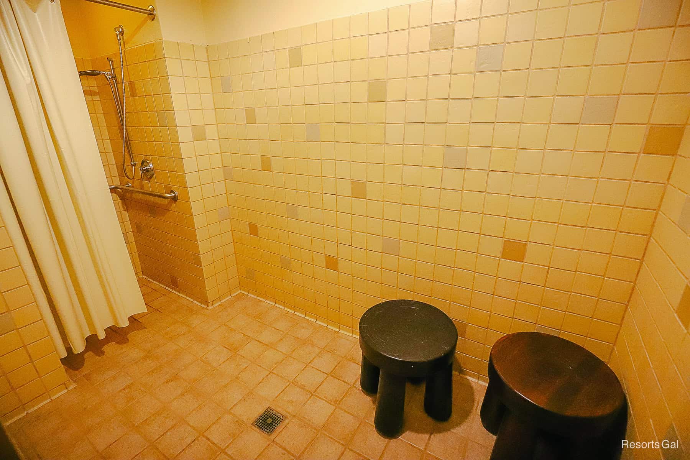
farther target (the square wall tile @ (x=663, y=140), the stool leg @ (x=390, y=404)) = stool leg
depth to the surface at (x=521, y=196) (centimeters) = 121.7
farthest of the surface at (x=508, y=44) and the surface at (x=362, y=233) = surface at (x=362, y=233)
